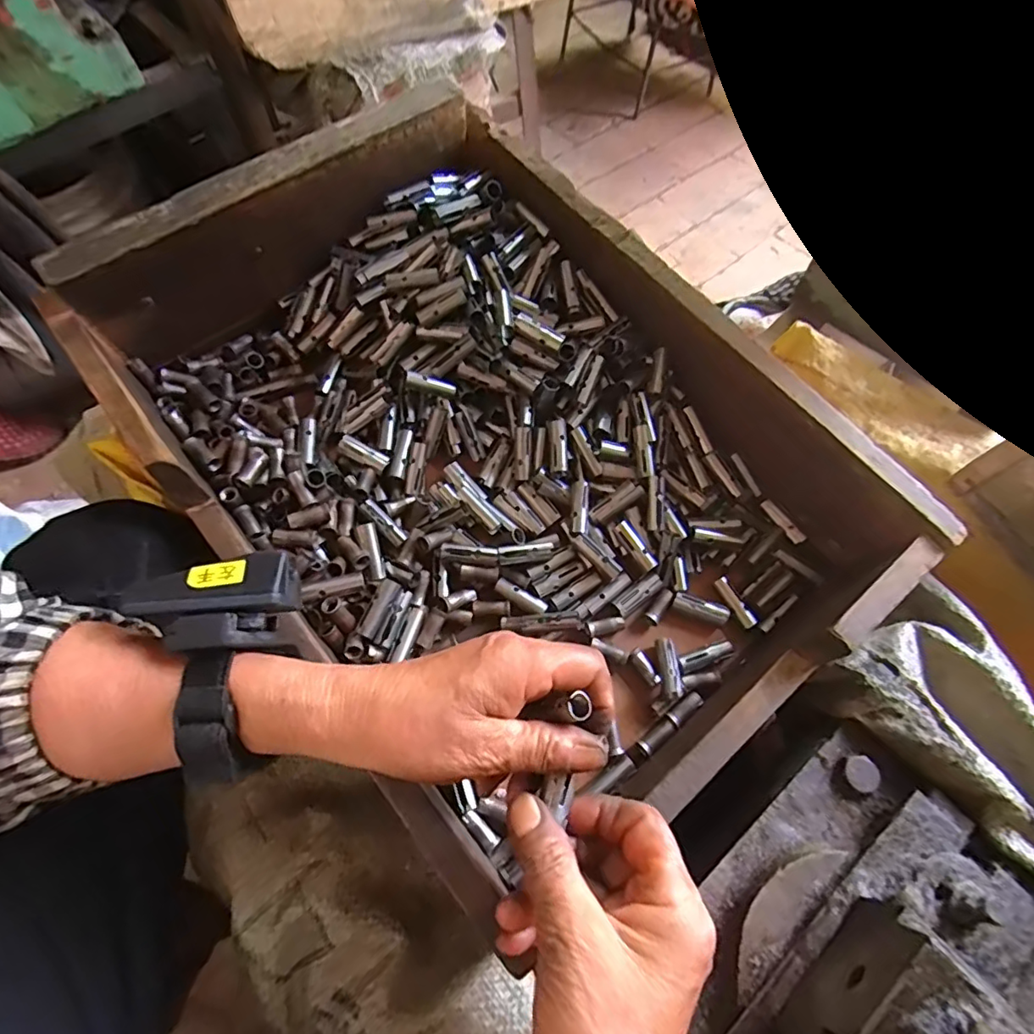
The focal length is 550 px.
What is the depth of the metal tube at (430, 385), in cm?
38.2
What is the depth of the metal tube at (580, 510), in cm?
37.3
